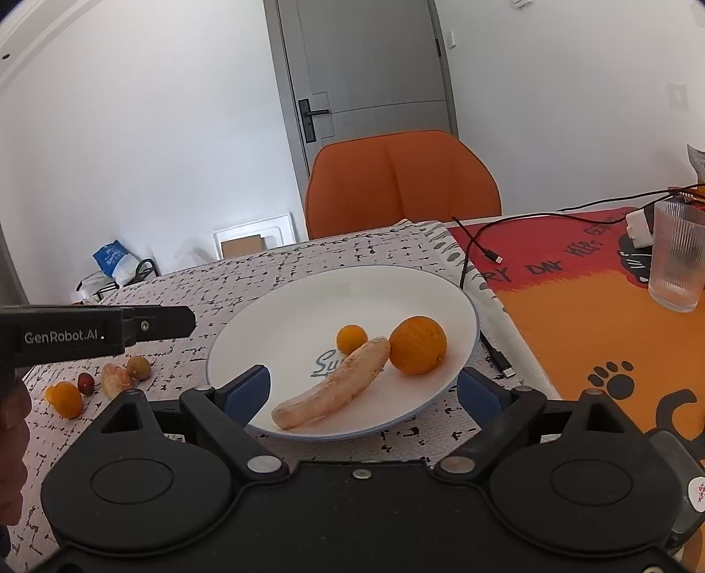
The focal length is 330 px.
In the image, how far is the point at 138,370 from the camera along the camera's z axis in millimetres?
267

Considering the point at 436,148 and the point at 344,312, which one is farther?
the point at 436,148

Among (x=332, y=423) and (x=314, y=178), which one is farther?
(x=314, y=178)

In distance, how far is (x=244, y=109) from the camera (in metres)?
1.447

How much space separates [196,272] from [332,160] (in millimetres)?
414

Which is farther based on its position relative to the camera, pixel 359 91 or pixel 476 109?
pixel 359 91

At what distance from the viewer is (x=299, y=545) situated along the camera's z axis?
0.122 feet

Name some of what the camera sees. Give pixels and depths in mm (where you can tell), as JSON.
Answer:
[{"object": "white plate", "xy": [282, 308], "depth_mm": 306}, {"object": "greenish fruit", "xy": [139, 366], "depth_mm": 269}, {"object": "peeled banana", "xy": [334, 388], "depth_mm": 190}, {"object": "red fruit", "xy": [85, 382]}, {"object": "black cable", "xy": [469, 251]}, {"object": "small orange fruit", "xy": [351, 338]}]

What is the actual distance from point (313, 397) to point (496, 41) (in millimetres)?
1313

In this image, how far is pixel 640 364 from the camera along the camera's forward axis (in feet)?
0.622

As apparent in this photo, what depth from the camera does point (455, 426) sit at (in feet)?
0.618

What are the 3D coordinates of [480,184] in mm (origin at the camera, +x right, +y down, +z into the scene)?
(287, -262, 735)

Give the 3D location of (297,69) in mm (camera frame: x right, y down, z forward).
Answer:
(-331, -1129, 1371)

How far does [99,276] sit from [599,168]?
2.507m

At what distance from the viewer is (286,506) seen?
0.148ft

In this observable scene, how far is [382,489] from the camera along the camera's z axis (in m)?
0.051

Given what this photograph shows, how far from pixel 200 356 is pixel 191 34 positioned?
6.205 ft

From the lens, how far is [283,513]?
44mm
